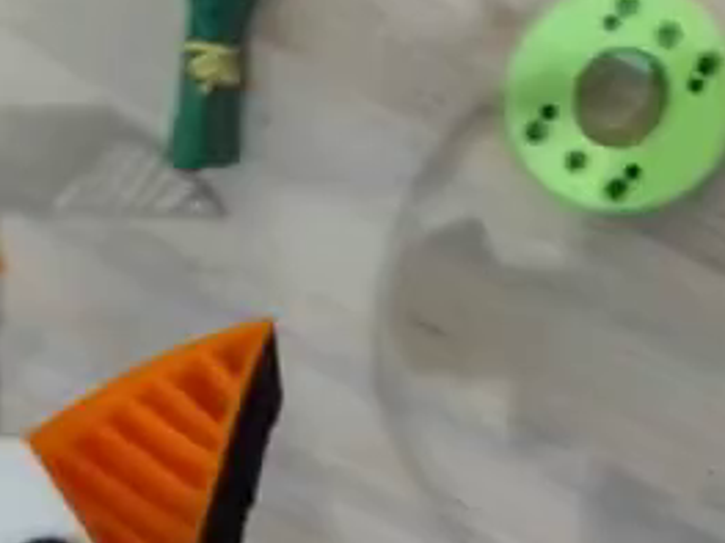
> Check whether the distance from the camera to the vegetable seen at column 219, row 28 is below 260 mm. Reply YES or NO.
NO.
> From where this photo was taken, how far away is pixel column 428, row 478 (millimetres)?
431 mm from the camera.
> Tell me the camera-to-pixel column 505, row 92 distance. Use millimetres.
The camera is 383 mm from pixel column 505, row 92.
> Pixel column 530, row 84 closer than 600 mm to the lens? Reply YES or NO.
YES.
